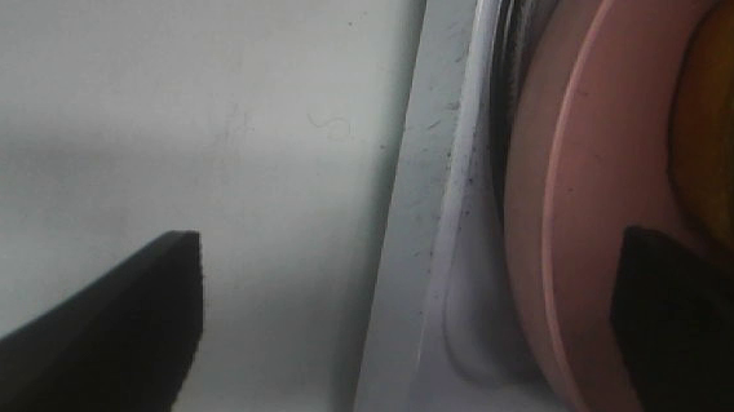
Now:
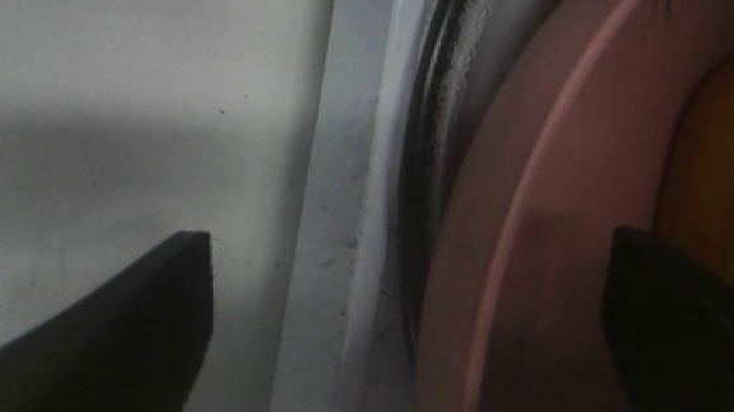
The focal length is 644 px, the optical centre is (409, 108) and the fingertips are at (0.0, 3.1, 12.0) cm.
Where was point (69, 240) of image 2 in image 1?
[250, 106]
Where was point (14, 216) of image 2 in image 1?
[218, 83]
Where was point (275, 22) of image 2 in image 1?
out of view
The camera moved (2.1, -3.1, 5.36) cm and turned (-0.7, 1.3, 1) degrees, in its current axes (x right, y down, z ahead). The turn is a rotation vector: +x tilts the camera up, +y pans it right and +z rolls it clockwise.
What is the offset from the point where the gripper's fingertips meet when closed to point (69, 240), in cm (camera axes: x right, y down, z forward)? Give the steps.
In image 1: (250, 106)
Lens distortion: small
Without the rotation = (250, 106) rotated by (0.7, -1.3, -1) degrees = (234, 101)
Disparity in x = 234 − 69 = 165 px
Pixels from centre = 234 − 409 = -175 px
Depth = (focal length × move right − pixels from centre × move ahead) ÷ disparity = (644 × 2.1 − (-175) × 5.36) ÷ 165 = (1352.4 − (-938)) ÷ 165 = 2290.4 ÷ 165 = 13.9 cm
Right of the camera = (x − centre x) × depth ÷ focal length = (69 − 409) × 13.9 ÷ 644 = -7.3 cm
Down from the camera = (y − centre y) × depth ÷ focal length = (240 − 108) × 13.9 ÷ 644 = 2.8 cm
From the fingertips = (right, down, depth) − fingertips = (-7.3, 2.8, 13.9) − (0.0, 3.1, 12.0) = (-7.3, -0.3, 1.9) cm
Between the fingers? no
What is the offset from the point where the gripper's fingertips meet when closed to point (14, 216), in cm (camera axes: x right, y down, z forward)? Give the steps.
In image 1: (218, 83)
Lens distortion: small
Without the rotation = (218, 83) rotated by (0.7, -1.3, -1) degrees = (201, 78)
Disparity in x = 201 − 14 = 187 px
Pixels from centre = 201 − 409 = -208 px
Depth = (focal length × move right − pixels from centre × move ahead) ÷ disparity = (644 × 2.1 − (-208) × 5.36) ÷ 187 = (1352.4 − (-1114.88)) ÷ 187 = 2467.28 ÷ 187 = 13.2 cm
Right of the camera = (x − centre x) × depth ÷ focal length = (14 − 409) × 13.2 ÷ 644 = -8.1 cm
Down from the camera = (y − centre y) × depth ÷ focal length = (216 − 108) × 13.2 ÷ 644 = 2.2 cm
From the fingertips = (right, down, depth) − fingertips = (-8.1, 2.2, 13.2) − (0.0, 3.1, 12.0) = (-8.1, -0.9, 1.2) cm
Between the fingers? no
